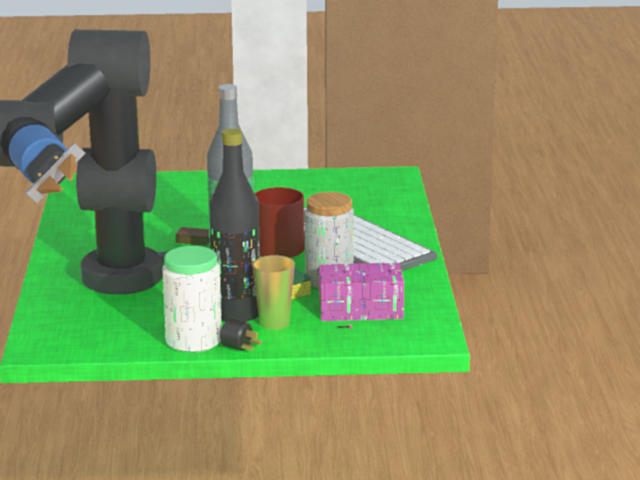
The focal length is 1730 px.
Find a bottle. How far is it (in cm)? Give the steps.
Position in the image: (235, 232)
Edges: (231, 128), (236, 319)
Span in pixels = √((236 − 231)² + (319 − 128)²) = 191 px
True span ≈ 30.2 cm
Distance from the camera = focal length × true span ÷ span in pixels = 1730 × 30.2 ÷ 191 = 273.5 cm
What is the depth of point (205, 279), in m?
2.548
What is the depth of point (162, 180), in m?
3.259
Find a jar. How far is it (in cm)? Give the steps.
Position in the image: (328, 232)
Edges: (305, 241), (353, 241)
Span in pixels = 353 − 305 = 48 px
True span ≈ 7.7 cm
Distance from the camera = focal length × true span ÷ span in pixels = 1730 × 7.7 ÷ 48 = 277.5 cm
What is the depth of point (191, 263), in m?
2.545
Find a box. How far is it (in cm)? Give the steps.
Position in the image: (361, 291)
Edges: (319, 292), (403, 290)
Span in pixels = √((403 − 319)² + (292 − 290)²) = 84 px
True span ≈ 13.0 cm
Distance from the camera = focal length × true span ÷ span in pixels = 1730 × 13.0 ÷ 84 = 267.7 cm
